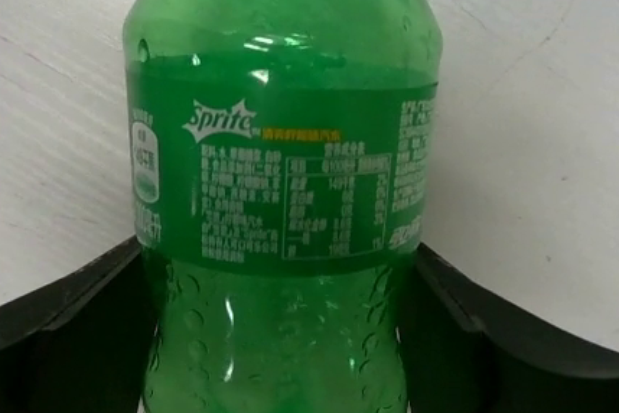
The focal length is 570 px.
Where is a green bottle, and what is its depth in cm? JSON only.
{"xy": [283, 46], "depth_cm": 9.5}
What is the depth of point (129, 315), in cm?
12.0
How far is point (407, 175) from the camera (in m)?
0.114
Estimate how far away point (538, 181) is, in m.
0.152
